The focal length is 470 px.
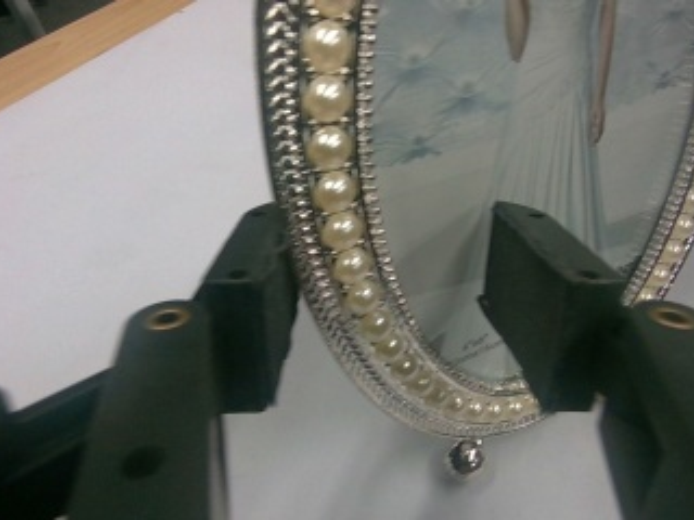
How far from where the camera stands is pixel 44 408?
6.5cm

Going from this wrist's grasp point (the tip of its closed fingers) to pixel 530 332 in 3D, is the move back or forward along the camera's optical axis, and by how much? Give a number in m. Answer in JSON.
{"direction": "back", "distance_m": 0.021}

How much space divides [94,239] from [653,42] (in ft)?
0.703

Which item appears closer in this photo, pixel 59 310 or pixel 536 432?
pixel 536 432

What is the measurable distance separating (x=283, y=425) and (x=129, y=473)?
0.352 feet

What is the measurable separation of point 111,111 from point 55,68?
10.7 centimetres

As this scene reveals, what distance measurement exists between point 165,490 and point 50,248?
194 millimetres

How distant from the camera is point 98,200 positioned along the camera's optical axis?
0.224 metres

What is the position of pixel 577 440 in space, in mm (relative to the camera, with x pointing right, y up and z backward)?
(74, -58, -146)

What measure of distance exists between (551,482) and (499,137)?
0.104 metres

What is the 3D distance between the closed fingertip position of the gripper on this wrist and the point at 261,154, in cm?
15.3

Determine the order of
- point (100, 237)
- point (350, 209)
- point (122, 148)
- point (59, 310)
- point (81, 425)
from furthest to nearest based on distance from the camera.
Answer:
point (122, 148)
point (100, 237)
point (59, 310)
point (350, 209)
point (81, 425)

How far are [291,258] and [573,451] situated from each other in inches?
4.53

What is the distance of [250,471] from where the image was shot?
14.5cm

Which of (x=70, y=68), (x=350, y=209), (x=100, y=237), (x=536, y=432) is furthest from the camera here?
(x=70, y=68)

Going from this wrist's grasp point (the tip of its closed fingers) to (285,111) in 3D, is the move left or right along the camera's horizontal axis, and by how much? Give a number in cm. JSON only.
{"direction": "left", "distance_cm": 1.9}

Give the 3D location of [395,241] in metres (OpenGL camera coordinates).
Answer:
(0.010, 0.004, -0.098)

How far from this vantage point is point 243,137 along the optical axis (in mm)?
253

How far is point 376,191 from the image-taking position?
94 mm

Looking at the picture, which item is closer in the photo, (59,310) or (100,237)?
(59,310)

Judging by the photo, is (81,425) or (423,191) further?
(423,191)

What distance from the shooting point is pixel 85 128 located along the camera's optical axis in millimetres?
261

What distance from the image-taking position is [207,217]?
215 millimetres

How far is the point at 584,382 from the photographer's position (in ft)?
0.260

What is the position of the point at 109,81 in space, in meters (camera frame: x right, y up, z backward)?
(-0.145, 0.110, -0.293)

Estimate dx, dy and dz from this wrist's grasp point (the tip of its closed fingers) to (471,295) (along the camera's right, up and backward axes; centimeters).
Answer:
(2.0, -1.3, -0.1)

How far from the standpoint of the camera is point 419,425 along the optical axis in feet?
0.358
